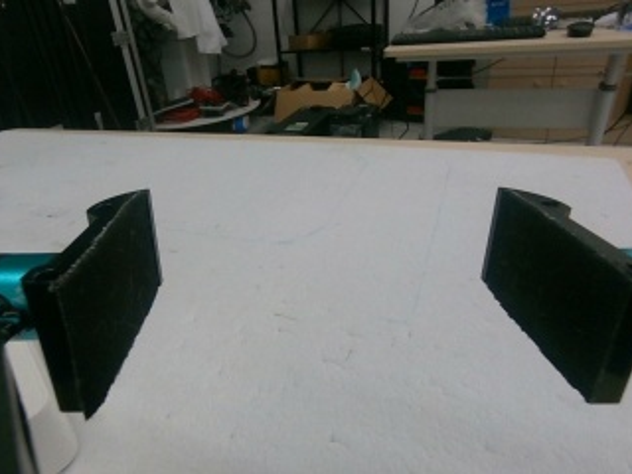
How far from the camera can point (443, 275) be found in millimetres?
240

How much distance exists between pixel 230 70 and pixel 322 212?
3525 millimetres

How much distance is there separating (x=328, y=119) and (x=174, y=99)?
2.07m

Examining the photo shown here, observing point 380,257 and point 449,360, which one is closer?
point 449,360

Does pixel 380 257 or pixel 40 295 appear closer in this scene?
pixel 40 295

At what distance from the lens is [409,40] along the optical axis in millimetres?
1392

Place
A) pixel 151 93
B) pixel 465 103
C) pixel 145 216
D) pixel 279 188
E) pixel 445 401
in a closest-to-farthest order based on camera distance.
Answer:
pixel 145 216, pixel 445 401, pixel 279 188, pixel 465 103, pixel 151 93

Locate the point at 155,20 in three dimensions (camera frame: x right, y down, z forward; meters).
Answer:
(-1.082, -1.454, 2.802)

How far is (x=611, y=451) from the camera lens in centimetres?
14.9

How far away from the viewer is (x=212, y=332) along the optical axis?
210 millimetres

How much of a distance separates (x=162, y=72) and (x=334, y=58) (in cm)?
136.4

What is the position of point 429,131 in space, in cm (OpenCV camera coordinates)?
(46.3, -43.4, 179.2)

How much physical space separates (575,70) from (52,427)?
2.22m

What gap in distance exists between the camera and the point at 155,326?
21.6 cm

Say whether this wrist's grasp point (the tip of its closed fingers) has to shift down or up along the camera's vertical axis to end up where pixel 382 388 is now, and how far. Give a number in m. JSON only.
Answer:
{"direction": "down", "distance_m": 0.055}

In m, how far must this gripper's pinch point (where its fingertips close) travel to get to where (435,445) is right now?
0.09

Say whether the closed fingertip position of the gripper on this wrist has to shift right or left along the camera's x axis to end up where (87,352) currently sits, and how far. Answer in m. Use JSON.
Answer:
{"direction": "left", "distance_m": 0.041}

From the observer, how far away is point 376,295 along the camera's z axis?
22.9 centimetres

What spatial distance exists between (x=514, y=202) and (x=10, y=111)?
1.42m

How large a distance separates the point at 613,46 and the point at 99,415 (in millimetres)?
1366

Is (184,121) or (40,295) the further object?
(184,121)

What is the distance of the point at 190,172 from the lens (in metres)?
0.41

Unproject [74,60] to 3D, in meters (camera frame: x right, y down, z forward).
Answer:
(-0.821, -0.601, 1.396)

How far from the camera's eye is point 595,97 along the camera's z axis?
1.58 m

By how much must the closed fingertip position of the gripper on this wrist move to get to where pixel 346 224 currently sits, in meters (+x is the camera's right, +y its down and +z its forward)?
(0.019, -0.015, 0.185)

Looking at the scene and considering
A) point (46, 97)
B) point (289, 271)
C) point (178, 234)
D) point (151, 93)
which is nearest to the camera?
point (289, 271)

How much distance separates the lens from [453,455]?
150 millimetres
